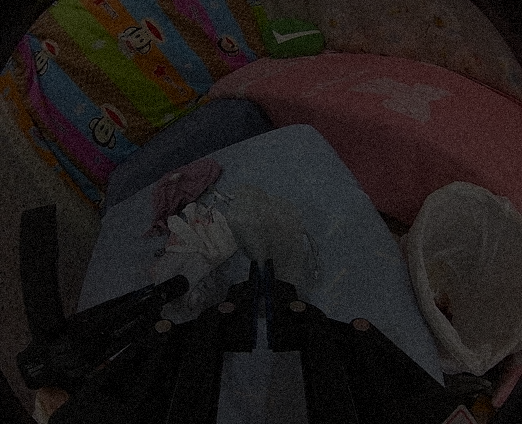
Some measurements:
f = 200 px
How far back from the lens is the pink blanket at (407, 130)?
Its depth is about 25.6 centimeters.
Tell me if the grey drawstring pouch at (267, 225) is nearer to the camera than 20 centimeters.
yes
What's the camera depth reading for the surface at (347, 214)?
Depth: 24.3 centimeters.
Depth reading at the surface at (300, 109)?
47.2 centimeters from the camera.
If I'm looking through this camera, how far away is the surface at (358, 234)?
22.2 centimeters, roughly.
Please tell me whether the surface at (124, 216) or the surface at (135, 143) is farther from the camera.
The surface at (135, 143), I'd say.
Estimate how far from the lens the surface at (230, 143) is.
It's roughly 71.5 centimeters from the lens.
